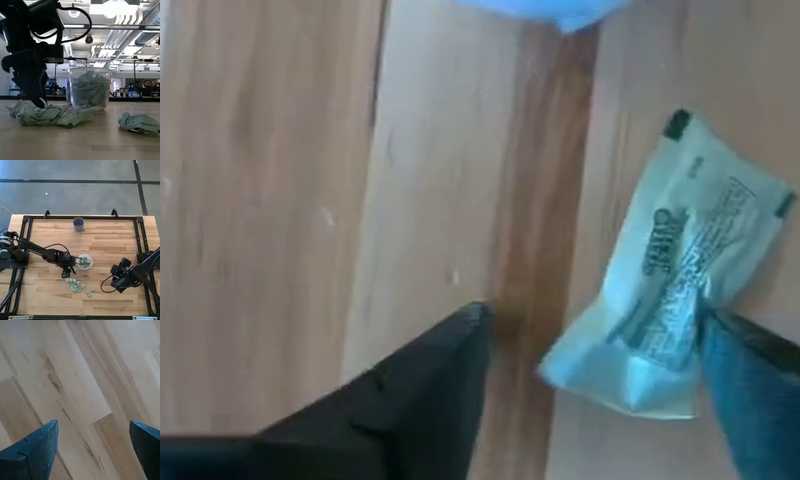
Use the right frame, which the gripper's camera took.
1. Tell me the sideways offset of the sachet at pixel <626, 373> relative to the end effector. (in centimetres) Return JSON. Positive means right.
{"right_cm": 0.4}
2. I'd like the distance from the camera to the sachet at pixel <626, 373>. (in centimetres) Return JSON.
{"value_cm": 10.5}
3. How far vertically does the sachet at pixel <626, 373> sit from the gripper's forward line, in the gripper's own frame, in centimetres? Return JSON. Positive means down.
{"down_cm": 0.4}
